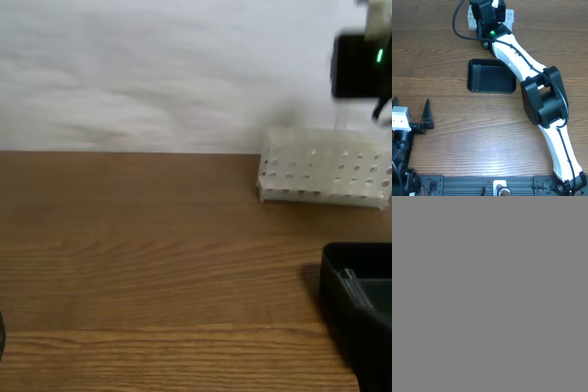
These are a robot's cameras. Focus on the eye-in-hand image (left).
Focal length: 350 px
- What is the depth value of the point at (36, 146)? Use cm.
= 61.9
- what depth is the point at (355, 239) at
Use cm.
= 44.4
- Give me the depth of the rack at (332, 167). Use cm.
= 48.4
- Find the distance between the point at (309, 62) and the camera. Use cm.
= 58.5
